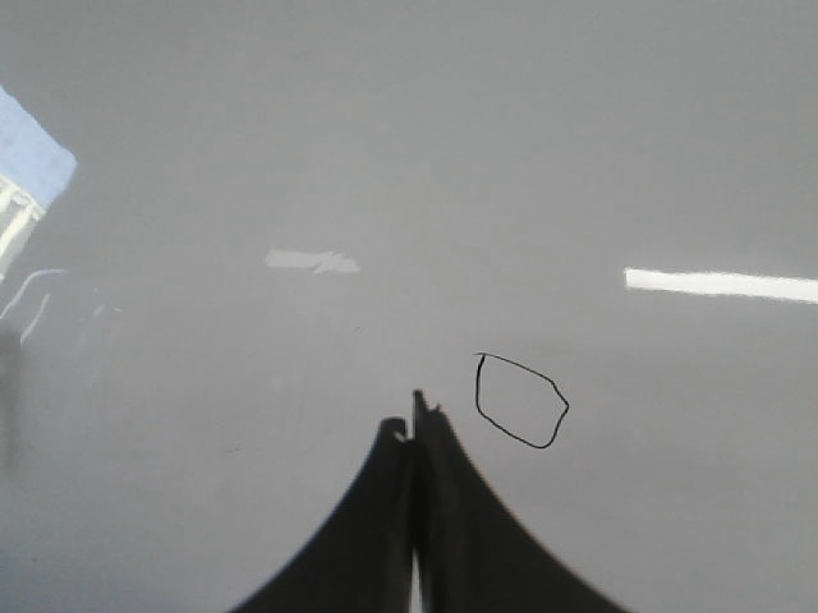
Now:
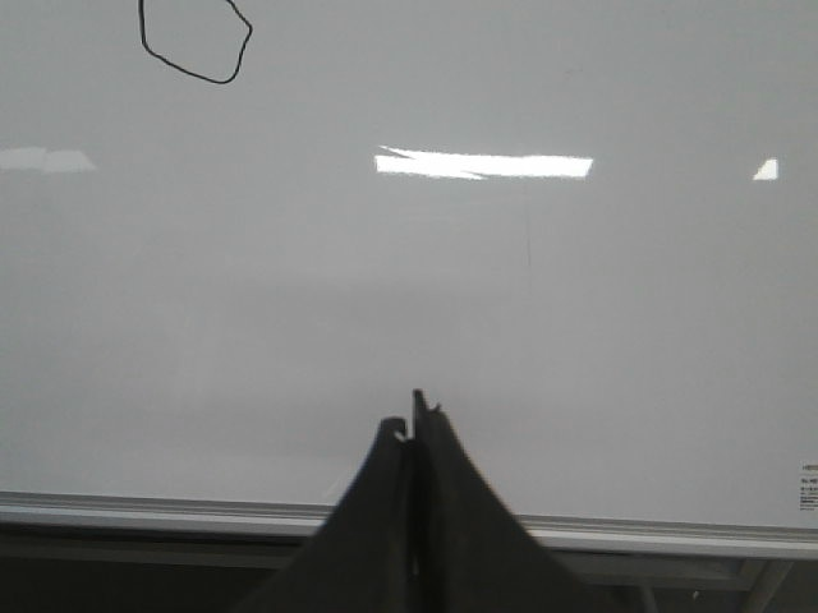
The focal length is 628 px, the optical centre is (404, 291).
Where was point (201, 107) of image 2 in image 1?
[519, 467]
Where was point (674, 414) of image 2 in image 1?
out of view
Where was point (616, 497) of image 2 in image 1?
out of view
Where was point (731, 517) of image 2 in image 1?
out of view
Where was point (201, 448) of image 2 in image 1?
out of view
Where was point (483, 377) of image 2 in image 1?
out of view
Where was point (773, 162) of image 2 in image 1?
out of view
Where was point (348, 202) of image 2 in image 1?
[650, 578]
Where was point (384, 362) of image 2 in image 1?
out of view
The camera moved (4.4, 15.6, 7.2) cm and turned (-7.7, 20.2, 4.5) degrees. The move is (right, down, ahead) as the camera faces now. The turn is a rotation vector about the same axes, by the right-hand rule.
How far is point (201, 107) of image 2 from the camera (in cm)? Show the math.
Match in image 1: (519, 467)
Lens distortion: small
With the camera's turn undone = (519, 467) rotated by (7.7, -20.2, -4.5) degrees = (305, 377)
Shift in y = 377 − 107 = 270 px
Pixels from centre = 377 − 291 = 86 px
Depth = (focal length × move down − pixels from centre × move ahead) ÷ shift = (628 × 15.6 − 86 × 7.2) ÷ 270 = (9796.8 − 619.2) ÷ 270 = 9177.6 ÷ 270 = 34.0 cm
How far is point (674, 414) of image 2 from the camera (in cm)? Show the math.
Match in image 1: out of view, so can't triangulate
Depth by eye ≈ 35.2 cm
